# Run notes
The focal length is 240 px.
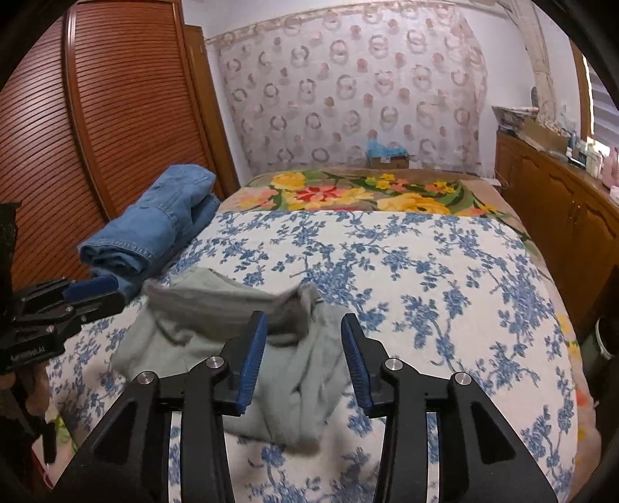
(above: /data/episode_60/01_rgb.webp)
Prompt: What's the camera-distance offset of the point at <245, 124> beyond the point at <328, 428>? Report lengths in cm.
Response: 182.6

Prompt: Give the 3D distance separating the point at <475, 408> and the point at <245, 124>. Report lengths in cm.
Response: 238.7

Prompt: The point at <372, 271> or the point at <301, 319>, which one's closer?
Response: point at <301, 319>

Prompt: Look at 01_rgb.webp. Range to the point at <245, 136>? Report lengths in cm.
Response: 204.6

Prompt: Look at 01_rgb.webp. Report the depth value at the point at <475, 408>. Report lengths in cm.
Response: 4.9

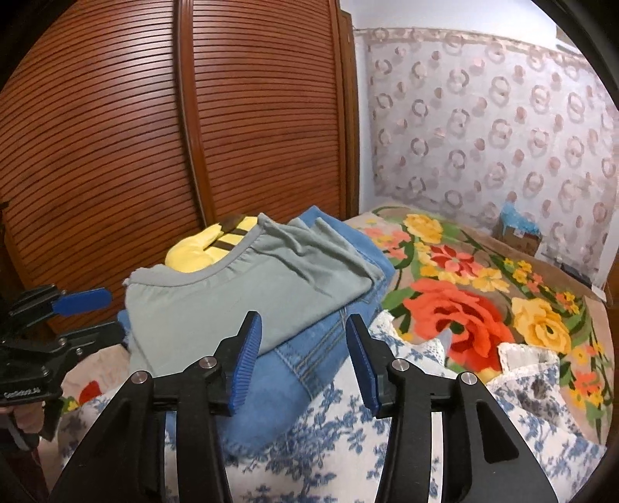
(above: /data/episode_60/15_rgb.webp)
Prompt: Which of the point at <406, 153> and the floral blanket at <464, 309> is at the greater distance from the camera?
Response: point at <406, 153>

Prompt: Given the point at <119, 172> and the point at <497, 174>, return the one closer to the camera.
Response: point at <119, 172>

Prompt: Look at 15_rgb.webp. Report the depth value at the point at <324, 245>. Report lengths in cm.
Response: 22.7

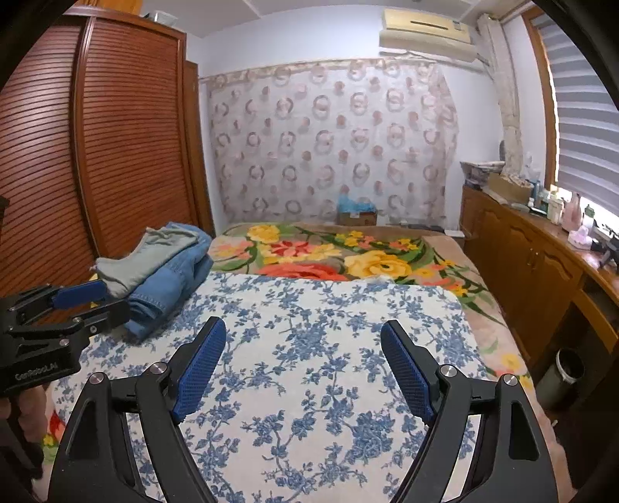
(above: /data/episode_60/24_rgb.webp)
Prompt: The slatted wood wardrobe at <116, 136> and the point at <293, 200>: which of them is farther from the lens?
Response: point at <293, 200>

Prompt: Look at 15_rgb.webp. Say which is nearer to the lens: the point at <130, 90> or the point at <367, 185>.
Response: point at <130, 90>

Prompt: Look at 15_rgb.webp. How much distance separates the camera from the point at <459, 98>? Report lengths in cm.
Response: 113.9

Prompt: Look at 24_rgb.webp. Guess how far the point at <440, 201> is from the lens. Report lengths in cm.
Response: 184.5

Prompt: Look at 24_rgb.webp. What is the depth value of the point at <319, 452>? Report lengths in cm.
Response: 18.8

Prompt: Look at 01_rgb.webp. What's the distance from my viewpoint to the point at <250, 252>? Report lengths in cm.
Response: 33.3

